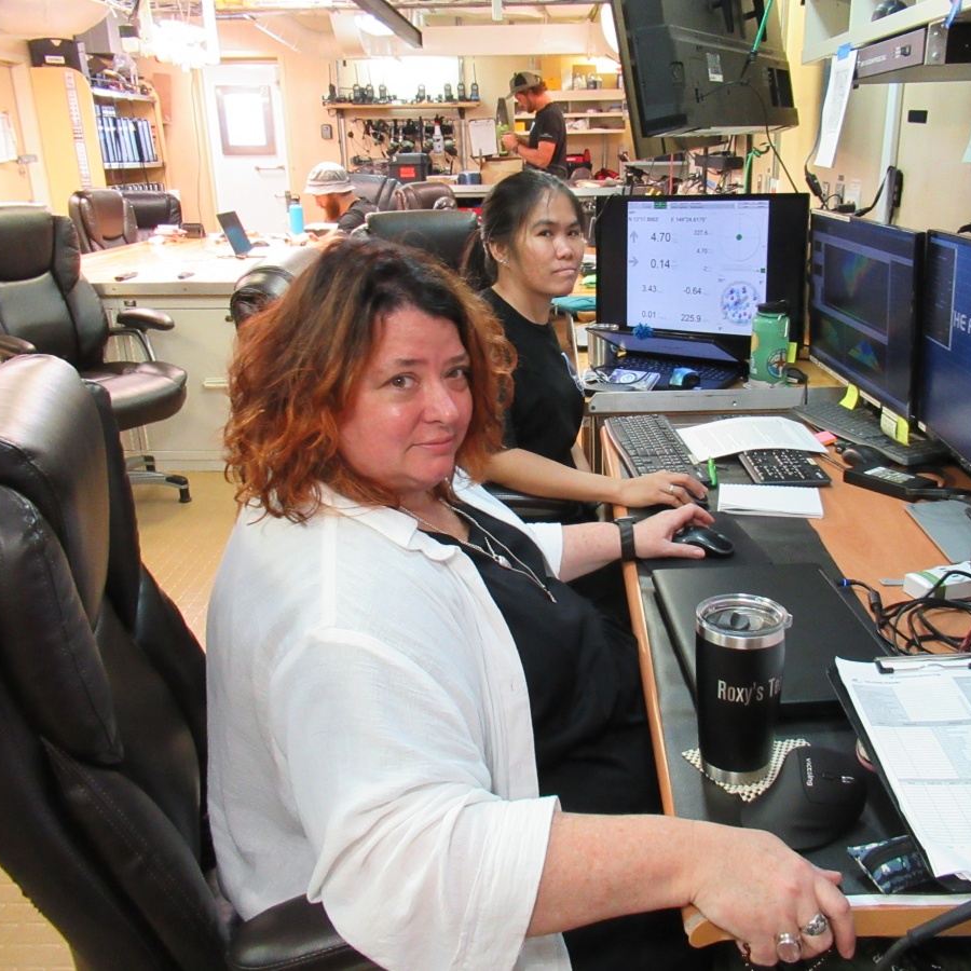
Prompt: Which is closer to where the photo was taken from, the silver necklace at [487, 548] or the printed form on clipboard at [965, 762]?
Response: The printed form on clipboard

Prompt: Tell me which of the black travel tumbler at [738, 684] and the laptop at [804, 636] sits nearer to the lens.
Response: The black travel tumbler

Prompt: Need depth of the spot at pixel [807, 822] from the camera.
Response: 99.4 centimeters

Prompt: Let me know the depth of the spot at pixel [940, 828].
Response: 94.9 centimeters

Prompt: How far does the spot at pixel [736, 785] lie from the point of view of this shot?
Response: 103.9 centimeters

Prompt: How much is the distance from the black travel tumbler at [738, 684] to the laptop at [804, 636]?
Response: 24.3 centimeters

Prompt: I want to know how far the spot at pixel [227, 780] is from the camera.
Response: 112.8 centimeters

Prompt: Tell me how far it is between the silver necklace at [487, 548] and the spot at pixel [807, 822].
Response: 51.1 centimeters

